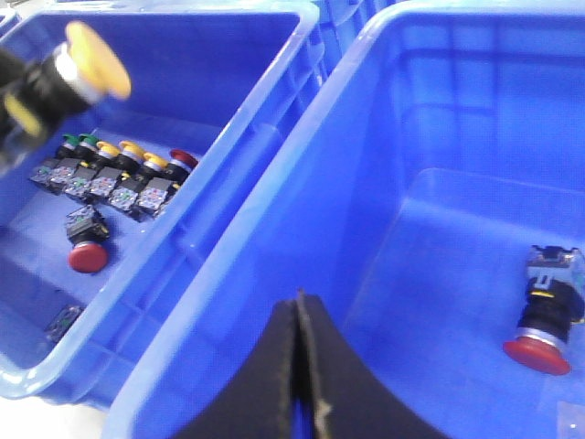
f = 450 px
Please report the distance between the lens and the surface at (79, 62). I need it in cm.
19.6

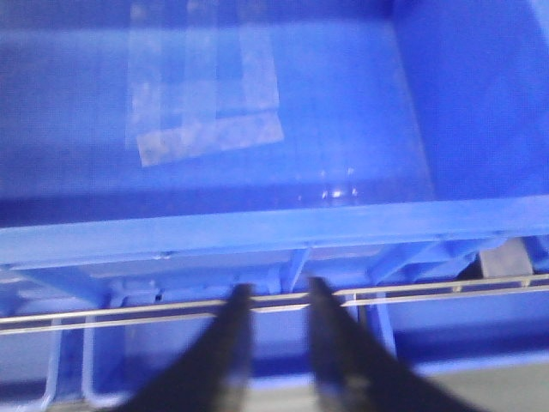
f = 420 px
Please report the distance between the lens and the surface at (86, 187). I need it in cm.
33.0

